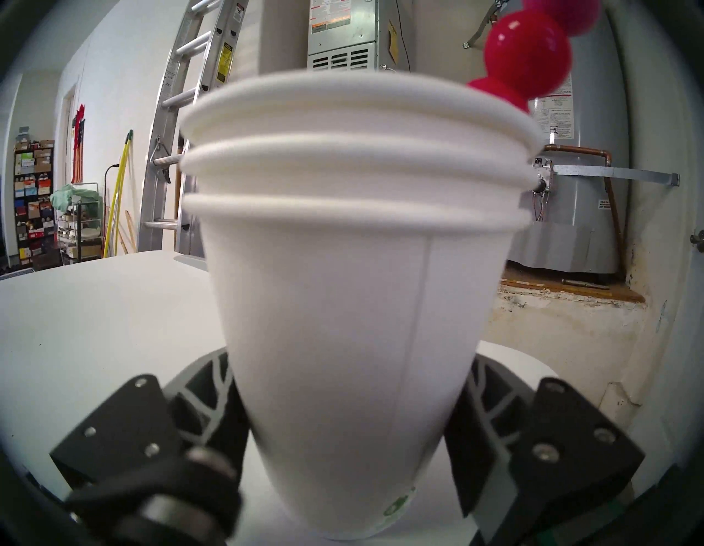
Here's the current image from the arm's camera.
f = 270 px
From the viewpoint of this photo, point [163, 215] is 51.0 inches away.
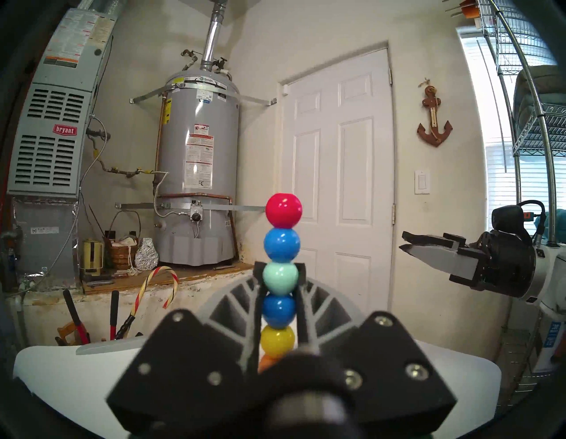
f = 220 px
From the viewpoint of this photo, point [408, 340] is 2.7 inches away.
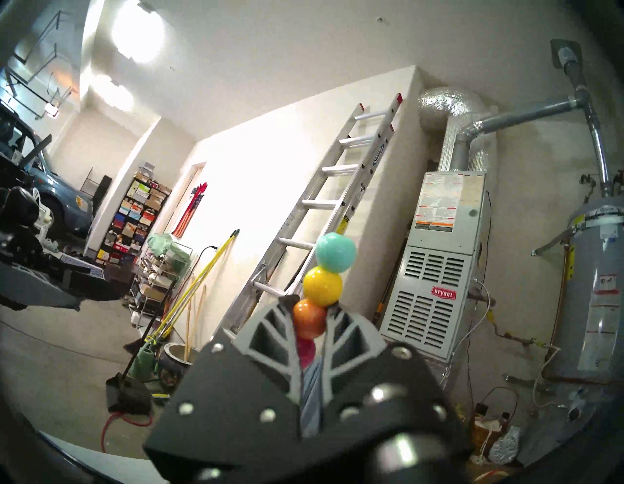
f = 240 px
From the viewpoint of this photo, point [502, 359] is 51.2 inches away.
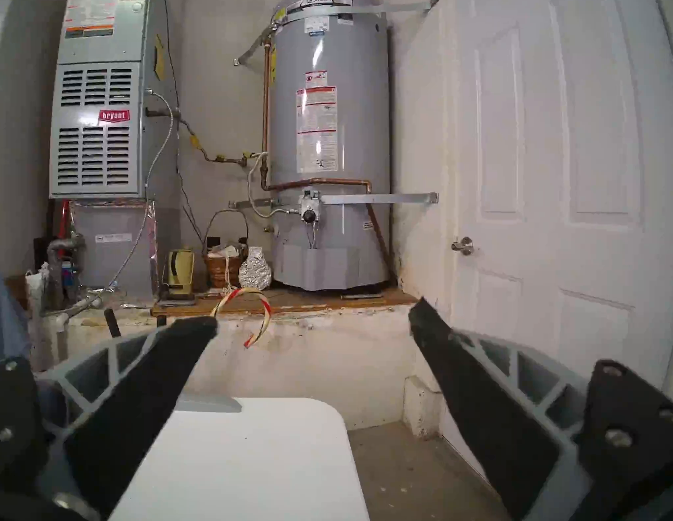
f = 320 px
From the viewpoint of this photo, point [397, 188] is 64.1 inches away.
